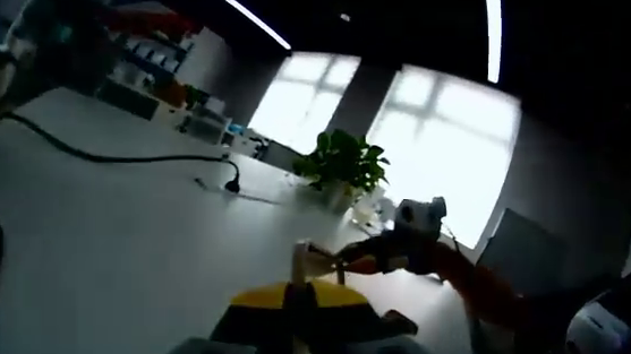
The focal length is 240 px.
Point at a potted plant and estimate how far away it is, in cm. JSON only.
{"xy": [343, 169], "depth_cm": 104.8}
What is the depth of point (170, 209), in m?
0.28
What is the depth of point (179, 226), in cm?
25.9
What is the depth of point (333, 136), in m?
1.08
